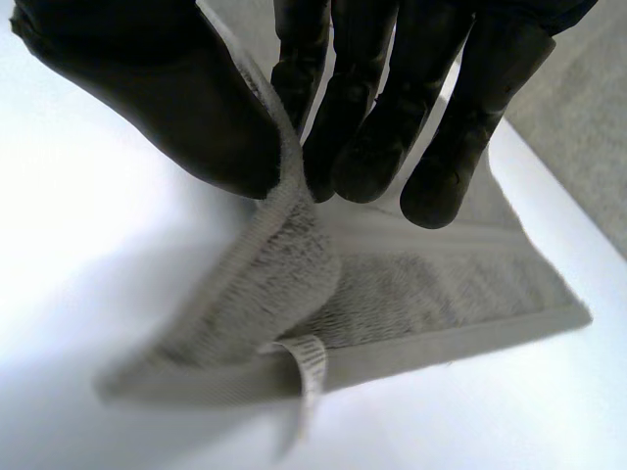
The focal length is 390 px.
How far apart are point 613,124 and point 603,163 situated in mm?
53

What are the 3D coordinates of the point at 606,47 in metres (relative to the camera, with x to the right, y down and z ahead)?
(0.415, -0.258, 0.535)

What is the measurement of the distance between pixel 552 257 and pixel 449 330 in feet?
0.780

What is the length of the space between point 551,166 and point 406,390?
539mm

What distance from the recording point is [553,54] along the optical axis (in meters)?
0.585

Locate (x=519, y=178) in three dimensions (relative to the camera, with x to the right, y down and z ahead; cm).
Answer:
(27.8, -7.0, 50.9)

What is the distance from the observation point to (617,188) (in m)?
0.540

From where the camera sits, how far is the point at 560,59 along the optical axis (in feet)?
1.898

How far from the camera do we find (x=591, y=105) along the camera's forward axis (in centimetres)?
55.5

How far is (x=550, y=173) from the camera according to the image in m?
0.594

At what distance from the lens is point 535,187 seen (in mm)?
523

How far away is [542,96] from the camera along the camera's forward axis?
602mm

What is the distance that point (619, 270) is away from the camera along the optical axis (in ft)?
1.644

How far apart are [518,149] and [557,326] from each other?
1.136ft

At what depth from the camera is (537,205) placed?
485 mm

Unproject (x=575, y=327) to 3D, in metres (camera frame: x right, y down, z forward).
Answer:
(0.241, 0.087, 0.347)

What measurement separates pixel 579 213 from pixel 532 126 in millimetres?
160
